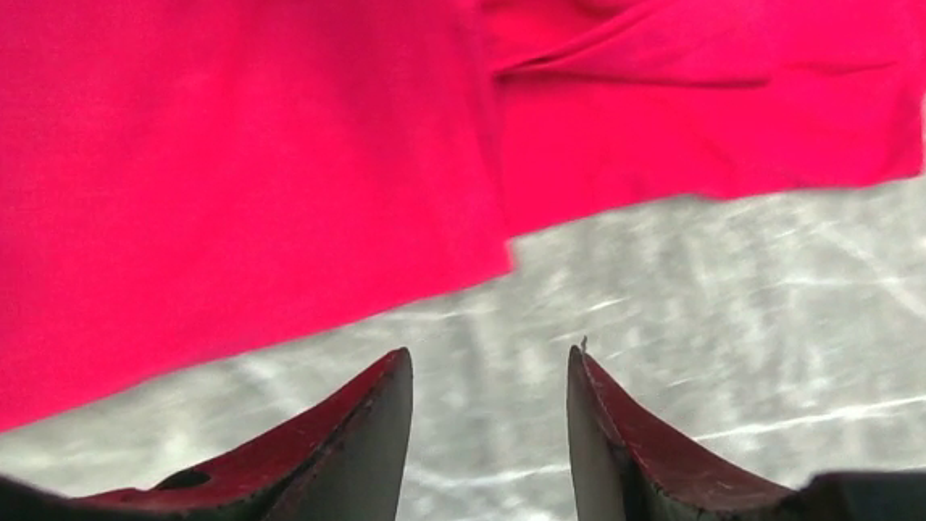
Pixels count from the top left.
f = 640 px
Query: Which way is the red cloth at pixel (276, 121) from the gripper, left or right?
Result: Left
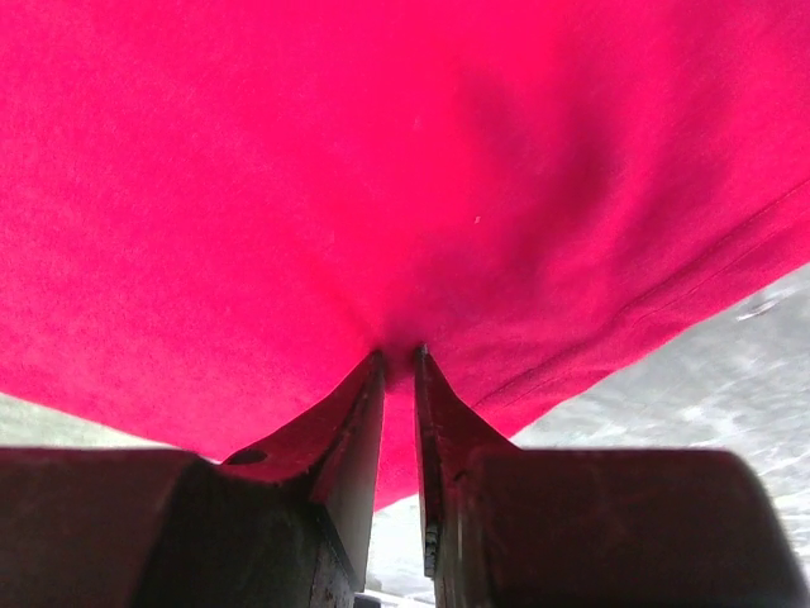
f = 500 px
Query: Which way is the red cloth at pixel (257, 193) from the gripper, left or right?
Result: Left
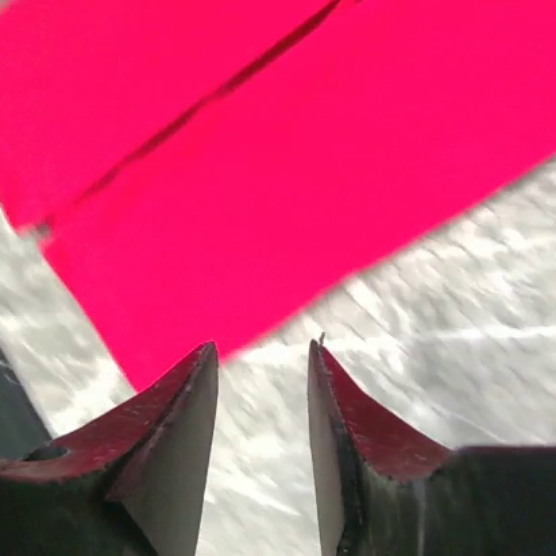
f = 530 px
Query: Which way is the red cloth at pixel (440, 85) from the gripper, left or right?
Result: Right
